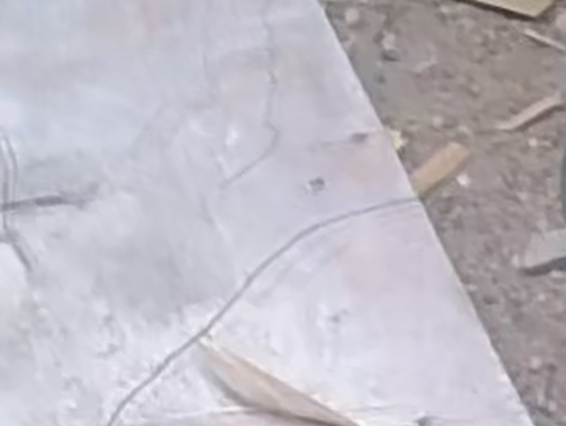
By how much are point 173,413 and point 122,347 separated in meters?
0.043

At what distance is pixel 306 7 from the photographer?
0.666 meters

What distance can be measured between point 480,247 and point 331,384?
0.653 ft

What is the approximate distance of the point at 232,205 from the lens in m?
0.560

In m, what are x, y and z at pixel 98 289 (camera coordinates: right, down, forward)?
(-0.081, 0.034, 0.532)

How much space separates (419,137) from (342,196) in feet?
0.609

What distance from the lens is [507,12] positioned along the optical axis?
80.7 cm

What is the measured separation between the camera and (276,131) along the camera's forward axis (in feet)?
1.917

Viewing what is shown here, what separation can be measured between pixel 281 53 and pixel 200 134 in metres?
0.068

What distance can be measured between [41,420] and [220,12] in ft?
0.878

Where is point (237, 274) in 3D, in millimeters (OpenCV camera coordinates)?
(-20, 27, 529)

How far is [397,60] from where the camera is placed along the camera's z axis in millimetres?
792

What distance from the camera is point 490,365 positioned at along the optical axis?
19.25 inches

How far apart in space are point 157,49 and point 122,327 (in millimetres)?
186

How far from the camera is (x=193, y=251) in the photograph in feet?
1.782

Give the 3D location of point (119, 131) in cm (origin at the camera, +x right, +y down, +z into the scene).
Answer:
(-8.0, -4.0, 59.7)

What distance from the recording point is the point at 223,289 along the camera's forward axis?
525 millimetres

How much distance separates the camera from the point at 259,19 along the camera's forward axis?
0.649 m
